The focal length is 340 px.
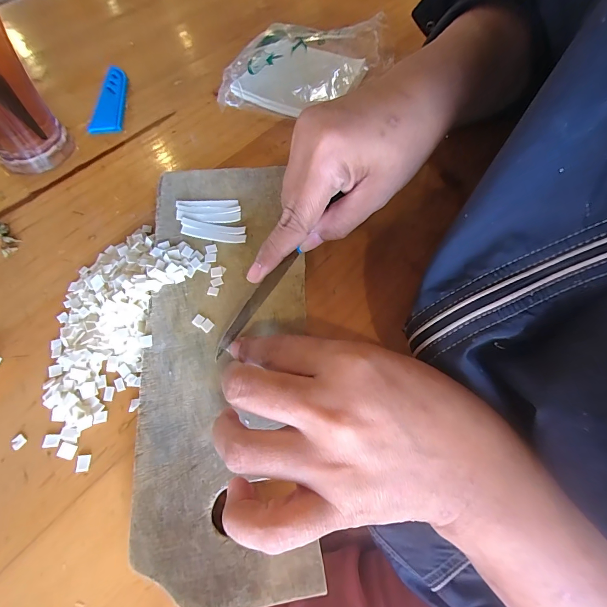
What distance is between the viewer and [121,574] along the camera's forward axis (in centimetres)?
17.0

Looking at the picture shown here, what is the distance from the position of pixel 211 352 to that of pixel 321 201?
109mm

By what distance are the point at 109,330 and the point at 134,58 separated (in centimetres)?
30.2

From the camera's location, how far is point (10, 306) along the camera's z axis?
226 millimetres

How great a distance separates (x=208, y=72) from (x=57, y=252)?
0.739 ft

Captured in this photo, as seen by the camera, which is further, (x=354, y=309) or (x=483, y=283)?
(x=354, y=309)

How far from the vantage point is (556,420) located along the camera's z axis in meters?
0.137

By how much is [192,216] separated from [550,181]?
20.9cm

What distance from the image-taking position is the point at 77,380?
201 mm

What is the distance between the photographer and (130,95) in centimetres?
32.0

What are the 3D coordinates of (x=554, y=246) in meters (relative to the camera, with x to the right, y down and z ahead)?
(0.119, -0.027, 0.162)

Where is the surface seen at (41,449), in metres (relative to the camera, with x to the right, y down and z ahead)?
(-0.146, 0.081, 0.191)

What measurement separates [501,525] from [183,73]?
1.374 feet

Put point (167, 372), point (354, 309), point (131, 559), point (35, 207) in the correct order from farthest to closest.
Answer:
point (35, 207) > point (354, 309) > point (167, 372) > point (131, 559)

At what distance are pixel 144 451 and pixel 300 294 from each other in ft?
0.408

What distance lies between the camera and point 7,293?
23.0 cm

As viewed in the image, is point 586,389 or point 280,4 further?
point 280,4

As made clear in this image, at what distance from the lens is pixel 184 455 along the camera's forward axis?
180mm

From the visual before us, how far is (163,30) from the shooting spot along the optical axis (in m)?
0.367

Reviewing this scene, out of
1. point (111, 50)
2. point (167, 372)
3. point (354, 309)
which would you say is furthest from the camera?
point (111, 50)

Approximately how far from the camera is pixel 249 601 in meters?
0.155

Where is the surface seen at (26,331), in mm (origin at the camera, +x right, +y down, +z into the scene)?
(-177, 18, 219)

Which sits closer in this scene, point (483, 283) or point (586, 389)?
point (586, 389)
